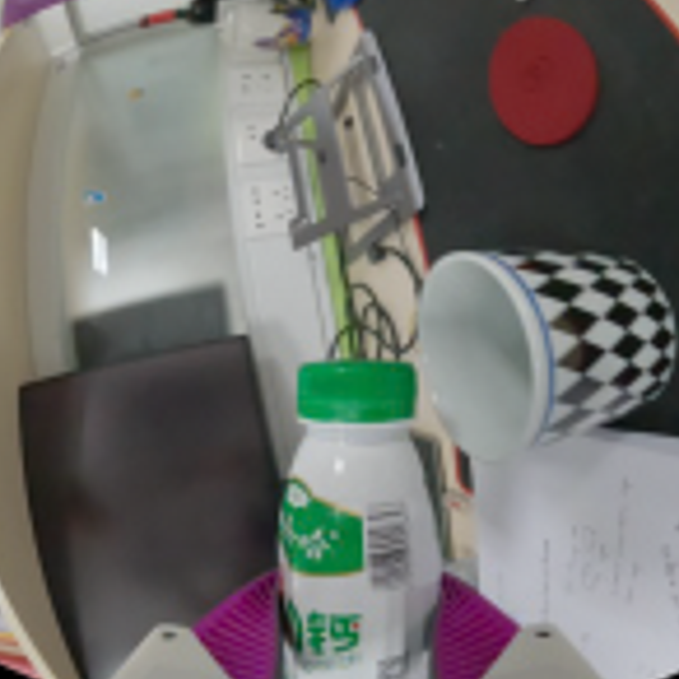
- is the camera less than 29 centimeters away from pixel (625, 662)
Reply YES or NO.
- YES.
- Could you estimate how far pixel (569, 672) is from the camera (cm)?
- 5.5 centimeters.
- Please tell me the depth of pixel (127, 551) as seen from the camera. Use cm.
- 36.4 centimeters.
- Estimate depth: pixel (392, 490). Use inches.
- 3.9 inches.
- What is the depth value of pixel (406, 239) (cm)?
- 38.5 centimeters.
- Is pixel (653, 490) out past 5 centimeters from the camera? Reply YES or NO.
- YES.
